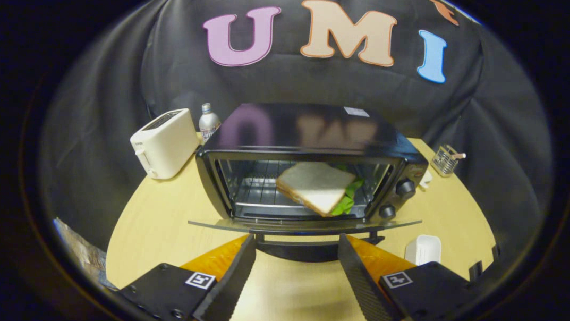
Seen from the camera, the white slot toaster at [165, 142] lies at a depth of 38.8 centimetres.
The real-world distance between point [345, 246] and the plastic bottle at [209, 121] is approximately 44.6 centimetres.
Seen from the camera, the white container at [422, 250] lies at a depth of 21.9 centimetres.
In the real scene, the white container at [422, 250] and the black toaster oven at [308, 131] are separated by 34.8 centimetres, point to point.
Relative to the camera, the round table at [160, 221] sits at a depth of 30.1 centimetres.
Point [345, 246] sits 12.1 centimetres from the camera.
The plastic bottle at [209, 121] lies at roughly 42.8 centimetres from the camera.
